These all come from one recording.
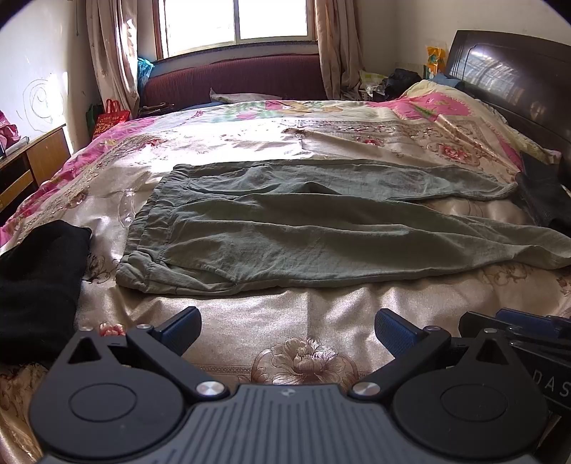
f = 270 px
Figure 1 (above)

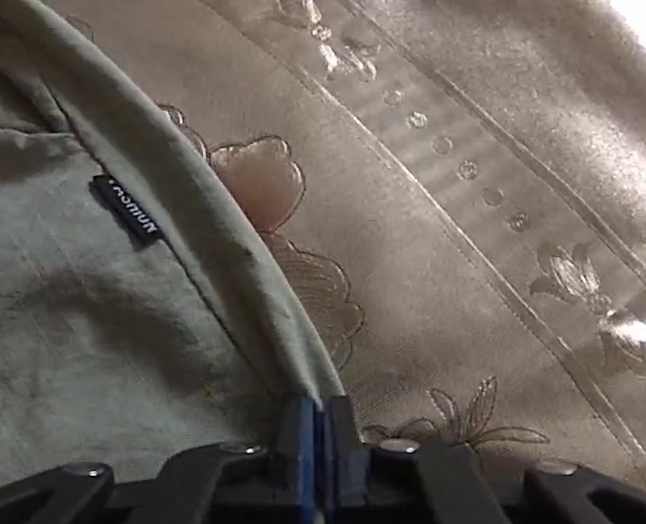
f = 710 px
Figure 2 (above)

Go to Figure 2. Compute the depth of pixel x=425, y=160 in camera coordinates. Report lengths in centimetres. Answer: 18.9
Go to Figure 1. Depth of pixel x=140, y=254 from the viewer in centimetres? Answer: 30.7
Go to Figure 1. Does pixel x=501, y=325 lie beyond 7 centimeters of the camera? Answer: yep
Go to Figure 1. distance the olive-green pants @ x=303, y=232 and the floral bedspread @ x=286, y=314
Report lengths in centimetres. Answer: 12.6
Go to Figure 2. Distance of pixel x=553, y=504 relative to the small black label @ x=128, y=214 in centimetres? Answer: 12.3
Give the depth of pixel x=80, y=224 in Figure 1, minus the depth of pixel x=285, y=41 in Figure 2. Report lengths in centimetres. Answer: 19.0
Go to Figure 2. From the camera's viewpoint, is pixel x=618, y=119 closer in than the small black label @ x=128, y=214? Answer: nope
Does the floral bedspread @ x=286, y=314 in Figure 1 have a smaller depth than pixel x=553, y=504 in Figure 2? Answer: nope
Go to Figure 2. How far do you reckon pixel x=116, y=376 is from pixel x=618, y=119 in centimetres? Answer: 15.7
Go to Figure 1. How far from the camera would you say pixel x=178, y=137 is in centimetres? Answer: 73.8
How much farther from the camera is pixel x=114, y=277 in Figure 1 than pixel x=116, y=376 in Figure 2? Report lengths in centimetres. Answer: 14.3
